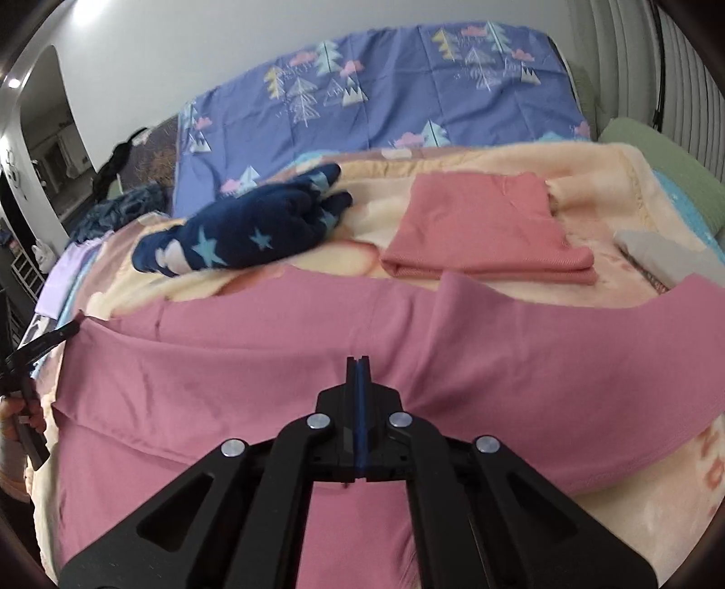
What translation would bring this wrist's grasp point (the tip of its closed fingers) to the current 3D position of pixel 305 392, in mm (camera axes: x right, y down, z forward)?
(-36, 27, 42)

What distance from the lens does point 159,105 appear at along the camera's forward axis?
81.9 centimetres

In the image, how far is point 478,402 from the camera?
0.134m

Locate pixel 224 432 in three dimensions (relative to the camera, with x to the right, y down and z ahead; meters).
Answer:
(-0.094, 0.097, 0.161)

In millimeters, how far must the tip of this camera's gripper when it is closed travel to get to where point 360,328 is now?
67

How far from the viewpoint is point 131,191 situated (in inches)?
32.82

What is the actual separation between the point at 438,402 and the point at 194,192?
3.305ft

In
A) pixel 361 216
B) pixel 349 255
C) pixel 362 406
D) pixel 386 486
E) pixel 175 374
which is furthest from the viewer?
pixel 361 216

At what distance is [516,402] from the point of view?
12.8cm

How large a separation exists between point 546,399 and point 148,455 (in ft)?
0.957

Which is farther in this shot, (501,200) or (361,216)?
(361,216)

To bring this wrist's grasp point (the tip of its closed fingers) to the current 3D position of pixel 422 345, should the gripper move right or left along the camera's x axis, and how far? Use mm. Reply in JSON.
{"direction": "right", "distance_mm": 38}

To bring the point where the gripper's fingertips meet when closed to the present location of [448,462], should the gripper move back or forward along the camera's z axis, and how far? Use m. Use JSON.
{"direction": "back", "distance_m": 0.069}

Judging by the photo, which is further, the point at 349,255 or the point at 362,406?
the point at 349,255

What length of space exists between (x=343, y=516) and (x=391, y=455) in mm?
82

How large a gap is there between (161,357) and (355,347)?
0.669 ft

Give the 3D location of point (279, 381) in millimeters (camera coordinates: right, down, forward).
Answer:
(-55, 60, 181)

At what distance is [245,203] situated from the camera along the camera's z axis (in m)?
0.282

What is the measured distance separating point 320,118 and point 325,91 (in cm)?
10.3

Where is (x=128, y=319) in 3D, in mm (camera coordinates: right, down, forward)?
(-319, 35, 287)

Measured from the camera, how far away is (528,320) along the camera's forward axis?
159 mm

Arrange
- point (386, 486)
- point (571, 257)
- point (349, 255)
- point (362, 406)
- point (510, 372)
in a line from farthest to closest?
point (349, 255)
point (571, 257)
point (510, 372)
point (386, 486)
point (362, 406)

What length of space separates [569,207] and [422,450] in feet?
1.396

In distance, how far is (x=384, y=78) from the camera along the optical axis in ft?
2.229

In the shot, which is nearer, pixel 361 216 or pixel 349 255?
pixel 349 255

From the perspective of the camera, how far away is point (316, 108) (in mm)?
742

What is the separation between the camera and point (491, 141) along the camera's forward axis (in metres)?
0.660
